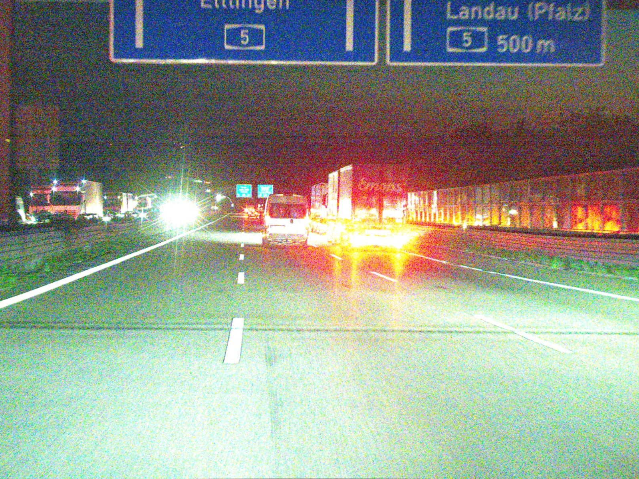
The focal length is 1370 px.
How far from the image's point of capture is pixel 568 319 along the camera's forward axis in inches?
796

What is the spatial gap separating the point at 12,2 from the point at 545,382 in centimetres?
2655

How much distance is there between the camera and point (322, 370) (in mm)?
13133

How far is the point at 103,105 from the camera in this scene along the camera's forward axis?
35.8 m

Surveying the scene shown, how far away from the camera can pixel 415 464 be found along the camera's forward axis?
816 centimetres

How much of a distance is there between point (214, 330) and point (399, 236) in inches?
1764

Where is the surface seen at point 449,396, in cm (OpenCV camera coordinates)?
(107, 129, 1134)

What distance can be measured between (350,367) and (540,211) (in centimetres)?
5052

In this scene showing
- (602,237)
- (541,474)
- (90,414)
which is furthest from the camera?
(602,237)

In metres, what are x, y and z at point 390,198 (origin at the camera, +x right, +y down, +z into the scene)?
(3.18, -1.82, 61.44)

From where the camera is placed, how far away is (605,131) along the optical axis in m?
68.7

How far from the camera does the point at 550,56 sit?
36.1 metres

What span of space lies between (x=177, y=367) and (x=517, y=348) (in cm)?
419

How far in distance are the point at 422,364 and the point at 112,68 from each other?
932 inches

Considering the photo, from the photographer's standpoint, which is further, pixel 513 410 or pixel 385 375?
pixel 385 375

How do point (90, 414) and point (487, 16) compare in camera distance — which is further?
point (487, 16)

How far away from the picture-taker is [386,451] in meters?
8.65

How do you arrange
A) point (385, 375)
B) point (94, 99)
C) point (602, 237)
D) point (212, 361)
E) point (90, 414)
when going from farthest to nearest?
point (602, 237)
point (94, 99)
point (212, 361)
point (385, 375)
point (90, 414)

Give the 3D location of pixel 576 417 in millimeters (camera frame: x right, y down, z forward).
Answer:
(1906, 1312, 10194)

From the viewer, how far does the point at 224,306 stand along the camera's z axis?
22.1 meters

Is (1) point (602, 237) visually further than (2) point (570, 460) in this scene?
Yes

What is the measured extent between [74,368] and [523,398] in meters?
4.38

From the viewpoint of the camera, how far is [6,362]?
44.1ft
